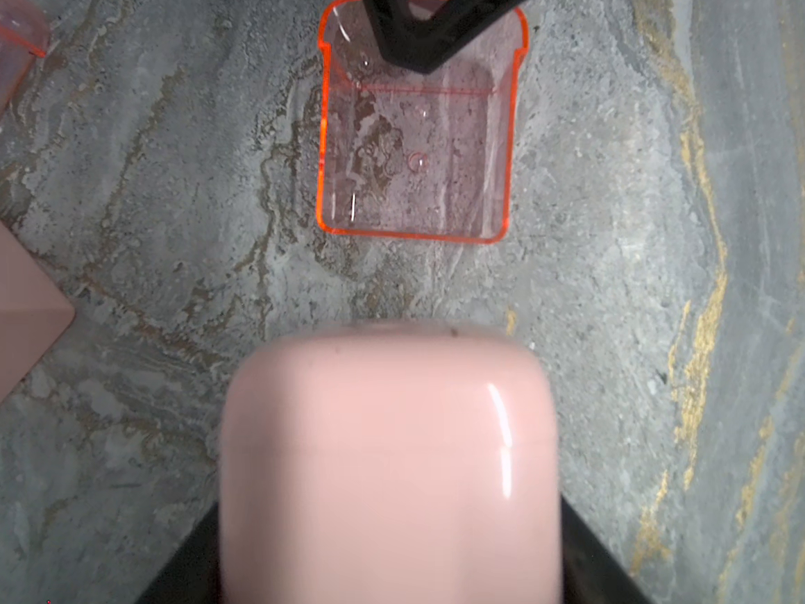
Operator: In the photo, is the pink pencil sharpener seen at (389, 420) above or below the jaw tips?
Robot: The pink pencil sharpener seen at (389, 420) appears above the jaw tips in the photo.
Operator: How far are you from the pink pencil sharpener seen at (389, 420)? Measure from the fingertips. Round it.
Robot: Estimated at 4 cm.
